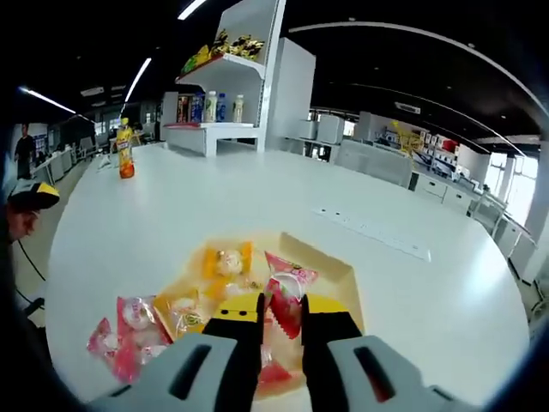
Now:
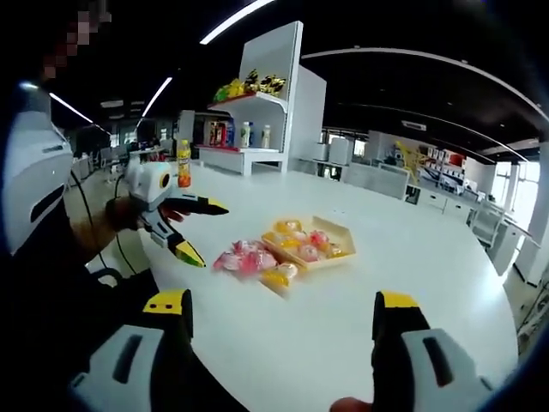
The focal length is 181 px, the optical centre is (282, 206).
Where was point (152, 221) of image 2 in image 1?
out of view
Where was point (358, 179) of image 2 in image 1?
[351, 161]
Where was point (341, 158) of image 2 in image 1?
[331, 136]
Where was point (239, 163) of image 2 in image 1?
[201, 141]
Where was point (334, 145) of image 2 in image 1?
[324, 123]
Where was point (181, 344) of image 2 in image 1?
on the gripper
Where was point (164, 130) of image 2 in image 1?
[148, 115]
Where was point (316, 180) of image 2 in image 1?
[301, 161]
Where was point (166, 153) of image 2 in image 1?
[148, 137]
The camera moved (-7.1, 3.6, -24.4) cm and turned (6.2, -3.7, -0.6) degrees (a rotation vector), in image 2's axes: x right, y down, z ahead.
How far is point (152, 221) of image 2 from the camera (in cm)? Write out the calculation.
In image 1: out of view, so can't triangulate
Depth: about 22.7 cm
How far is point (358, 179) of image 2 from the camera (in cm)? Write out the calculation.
In image 1: (351, 161)
Lens distortion: too large to triangulate
Depth: about 117.4 cm
